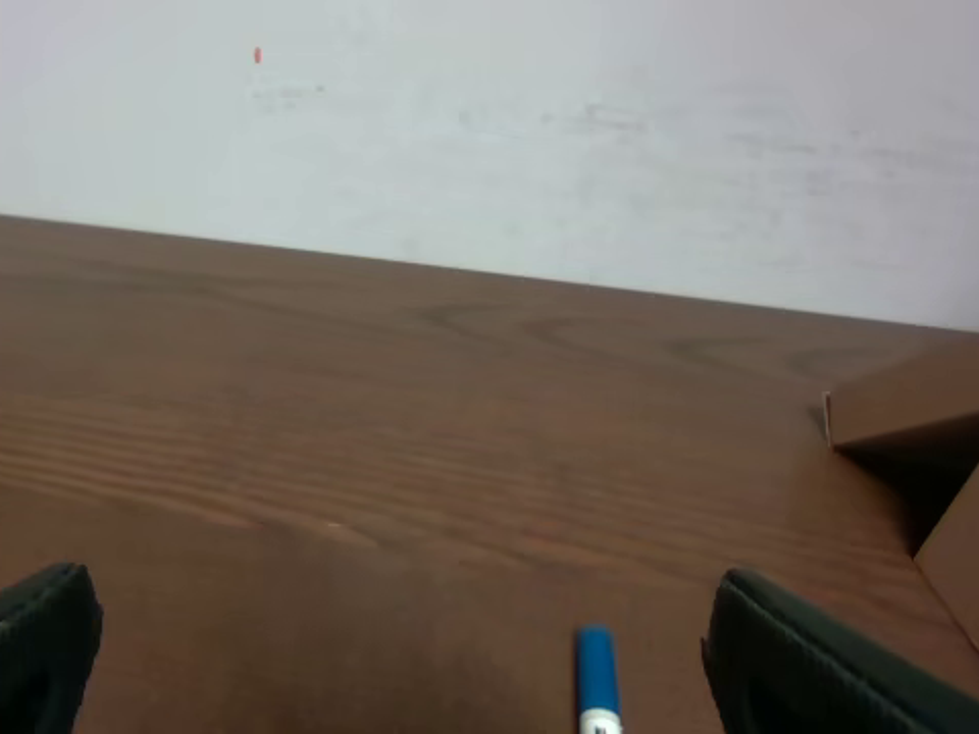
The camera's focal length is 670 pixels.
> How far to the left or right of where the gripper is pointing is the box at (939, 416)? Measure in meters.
0.277 meters to the right
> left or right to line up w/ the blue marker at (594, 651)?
right
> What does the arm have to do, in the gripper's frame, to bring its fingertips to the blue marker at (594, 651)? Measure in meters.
0.081 meters to the right, then 0.153 meters down, then 0.123 meters forward
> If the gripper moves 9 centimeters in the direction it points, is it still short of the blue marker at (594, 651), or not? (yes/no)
yes
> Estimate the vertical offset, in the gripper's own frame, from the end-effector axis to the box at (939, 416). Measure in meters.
0.098 meters down
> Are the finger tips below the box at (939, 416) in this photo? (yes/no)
yes
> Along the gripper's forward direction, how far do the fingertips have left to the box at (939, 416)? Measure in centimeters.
22.0 centimeters
